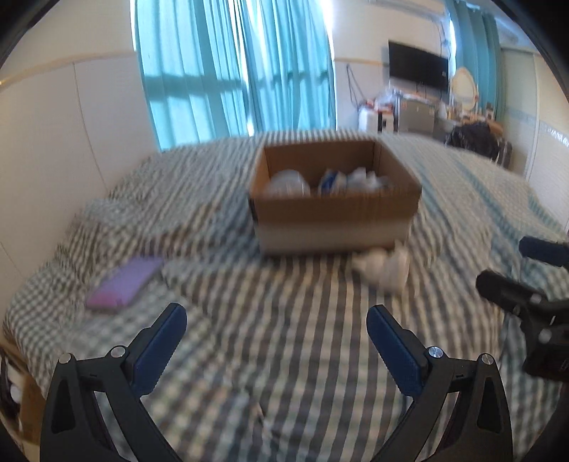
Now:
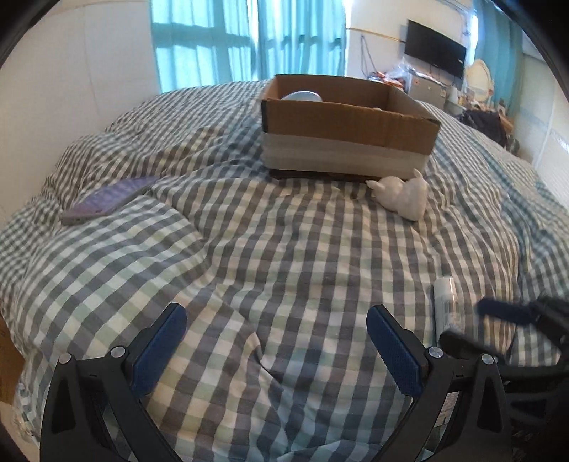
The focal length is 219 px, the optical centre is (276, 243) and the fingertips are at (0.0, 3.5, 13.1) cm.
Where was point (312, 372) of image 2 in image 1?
[301, 429]
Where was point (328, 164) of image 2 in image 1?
[316, 244]
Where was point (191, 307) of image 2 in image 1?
[209, 391]
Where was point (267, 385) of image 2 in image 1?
[268, 439]
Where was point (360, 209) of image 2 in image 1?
[344, 290]
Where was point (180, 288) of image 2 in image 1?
[198, 378]
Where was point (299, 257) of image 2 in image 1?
[290, 342]
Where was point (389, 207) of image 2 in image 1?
[373, 280]
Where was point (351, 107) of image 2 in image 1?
[331, 199]
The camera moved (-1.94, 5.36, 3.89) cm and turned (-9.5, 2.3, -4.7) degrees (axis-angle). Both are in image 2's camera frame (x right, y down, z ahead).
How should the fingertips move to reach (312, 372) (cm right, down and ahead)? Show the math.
Match in image 1: (301, 429)
Lens distortion: large, but it has little effect on this depth
With the camera's turn undone = (301, 429) rotated by (9.5, -2.3, 4.7) degrees = (278, 374)
Parallax in x = 278 - 312 = -34 px
Pixels from centre = 278 - 276 = 2 px
Depth = (focal length × move right - pixels from centre × move ahead) / parallax = (219 × (-1.94) - 2 × 3.89) / (-34) = (-424.86 - 7.78) / (-34) = -432.64 / (-34) = 12.7 cm
Right of the camera ≈ 2.5 cm
Down from the camera ≈ 8.6 cm
From the fingertips = (right, down, depth) - fingertips = (2.5, 8.6, 12.7) - (0.0, 3.5, 13.1) = (2.5, 5.1, -0.4) cm
Between the fingers? no
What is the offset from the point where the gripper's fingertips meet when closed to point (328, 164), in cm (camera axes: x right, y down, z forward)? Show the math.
Match in image 1: (316, 244)
Lens distortion: too large to triangulate
Estimated depth ≈ 24.3 cm
Right of the camera ≈ 6.2 cm
Down from the camera ≈ -9.4 cm
From the fingertips = (right, down, depth) - fingertips = (6.2, -9.4, 24.3) - (0.0, 3.5, 13.1) = (6.2, -12.9, 11.2) cm
Between the fingers? no
